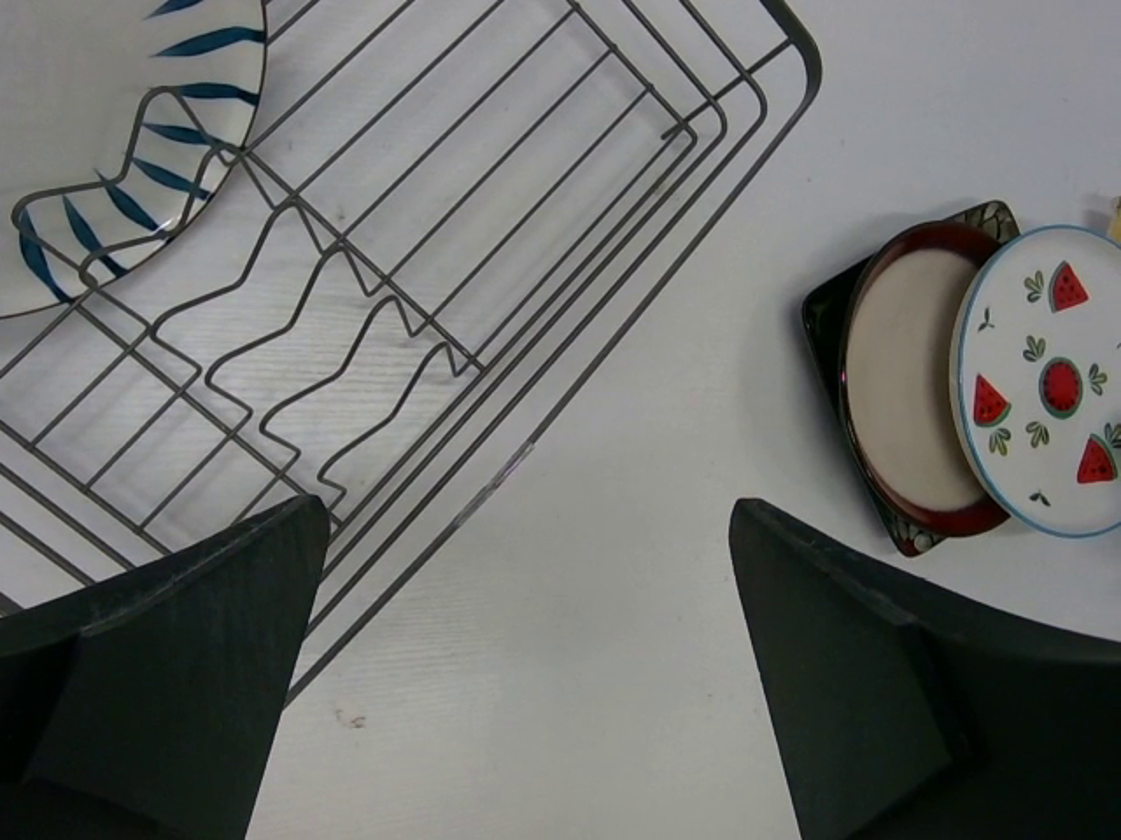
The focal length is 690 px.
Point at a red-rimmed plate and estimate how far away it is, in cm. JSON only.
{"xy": [902, 394], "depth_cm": 42.1}
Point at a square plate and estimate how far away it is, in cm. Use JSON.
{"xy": [827, 342], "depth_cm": 41.4}
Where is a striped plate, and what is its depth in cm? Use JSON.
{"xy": [70, 140], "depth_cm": 30.6}
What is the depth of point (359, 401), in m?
0.369
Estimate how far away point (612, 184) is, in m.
0.411
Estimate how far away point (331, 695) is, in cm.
36.6
